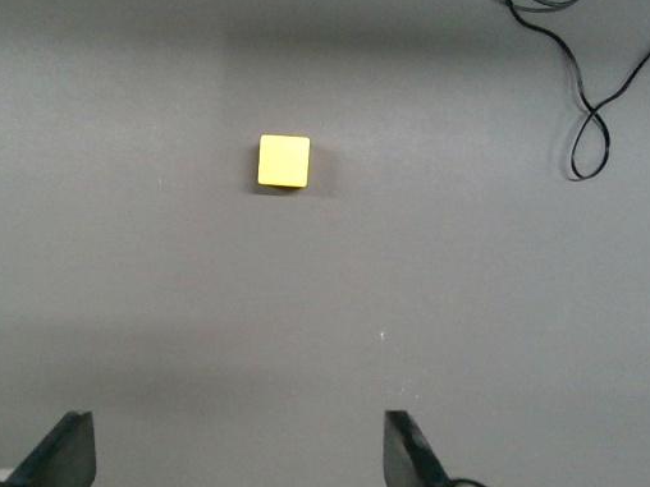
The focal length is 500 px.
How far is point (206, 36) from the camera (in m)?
0.54
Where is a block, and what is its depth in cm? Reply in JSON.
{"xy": [283, 161], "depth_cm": 50.3}
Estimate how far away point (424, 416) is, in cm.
58.1
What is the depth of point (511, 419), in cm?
57.6
